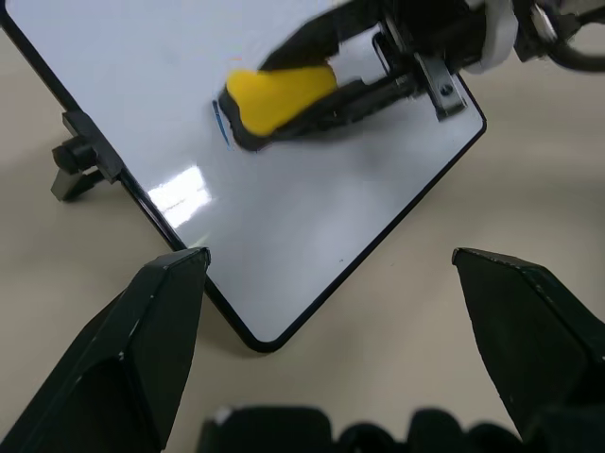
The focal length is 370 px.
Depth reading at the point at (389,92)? Its depth is about 182 mm.
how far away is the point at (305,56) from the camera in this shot 184 mm, roughly.
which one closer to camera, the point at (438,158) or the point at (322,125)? The closer one is the point at (322,125).
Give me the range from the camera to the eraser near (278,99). Roughly 183 mm.
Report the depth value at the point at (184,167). The camera is 176 mm from the point at (184,167).
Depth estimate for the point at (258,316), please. The camera is 179 mm from the point at (258,316).
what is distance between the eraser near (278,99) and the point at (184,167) approx 56 mm
